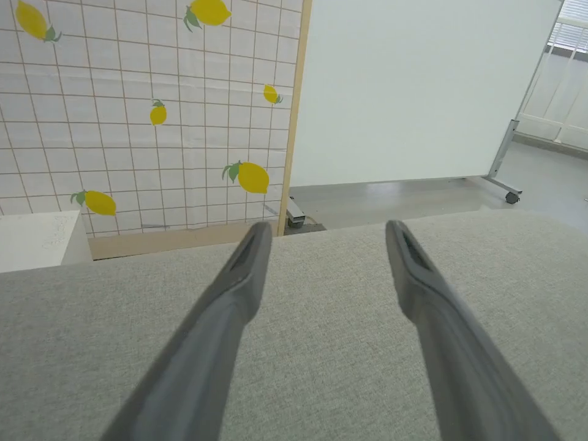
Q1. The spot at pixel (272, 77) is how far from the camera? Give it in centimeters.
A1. 66.3

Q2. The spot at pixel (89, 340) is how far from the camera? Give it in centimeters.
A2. 18.4

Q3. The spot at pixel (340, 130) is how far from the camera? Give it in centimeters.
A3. 99.2

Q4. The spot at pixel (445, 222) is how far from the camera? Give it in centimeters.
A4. 38.7

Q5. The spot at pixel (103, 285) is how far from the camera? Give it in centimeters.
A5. 22.6

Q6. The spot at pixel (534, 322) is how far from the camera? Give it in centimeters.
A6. 22.9

